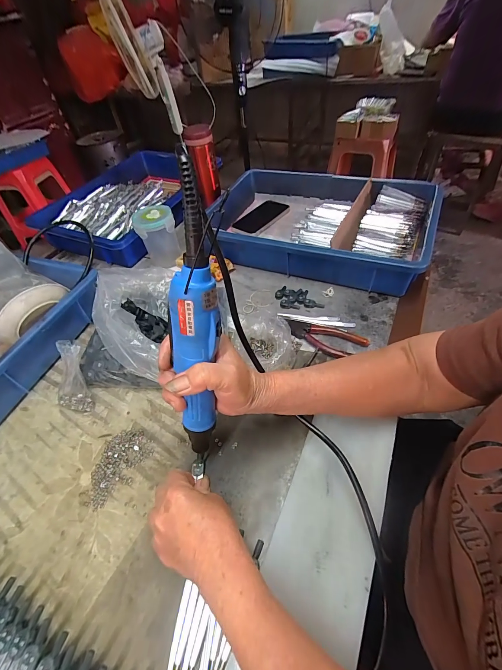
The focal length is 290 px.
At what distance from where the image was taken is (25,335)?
41.2 centimetres

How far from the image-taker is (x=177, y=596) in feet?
0.89

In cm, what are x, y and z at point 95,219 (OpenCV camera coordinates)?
(-33.8, -24.9, 63.6)

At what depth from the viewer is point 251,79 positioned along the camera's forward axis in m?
1.54

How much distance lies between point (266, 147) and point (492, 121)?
1309 millimetres

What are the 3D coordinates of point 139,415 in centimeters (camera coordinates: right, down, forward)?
(-15.5, 11.2, 40.1)

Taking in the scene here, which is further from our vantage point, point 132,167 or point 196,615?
point 132,167

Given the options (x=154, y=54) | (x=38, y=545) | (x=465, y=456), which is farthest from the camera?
(x=154, y=54)

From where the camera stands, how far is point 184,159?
0.18m

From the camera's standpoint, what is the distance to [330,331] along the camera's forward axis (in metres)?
0.46

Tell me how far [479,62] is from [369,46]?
0.45 metres

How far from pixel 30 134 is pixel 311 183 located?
5.458 feet

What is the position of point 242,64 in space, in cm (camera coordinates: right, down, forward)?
(-4.2, -129.7, 143.6)

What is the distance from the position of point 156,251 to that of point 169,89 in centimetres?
146.7

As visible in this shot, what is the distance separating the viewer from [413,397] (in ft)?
1.01

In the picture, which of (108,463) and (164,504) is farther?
(108,463)

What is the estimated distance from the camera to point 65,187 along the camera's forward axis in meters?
1.75

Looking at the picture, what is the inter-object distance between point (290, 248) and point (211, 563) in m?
0.44

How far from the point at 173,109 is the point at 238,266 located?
1.53 metres

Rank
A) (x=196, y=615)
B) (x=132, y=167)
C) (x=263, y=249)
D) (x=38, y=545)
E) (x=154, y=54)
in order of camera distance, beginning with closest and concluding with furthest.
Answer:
(x=196, y=615), (x=38, y=545), (x=263, y=249), (x=132, y=167), (x=154, y=54)

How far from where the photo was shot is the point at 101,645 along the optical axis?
9.93 inches

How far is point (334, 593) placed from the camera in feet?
0.84

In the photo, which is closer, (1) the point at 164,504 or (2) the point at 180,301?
(2) the point at 180,301
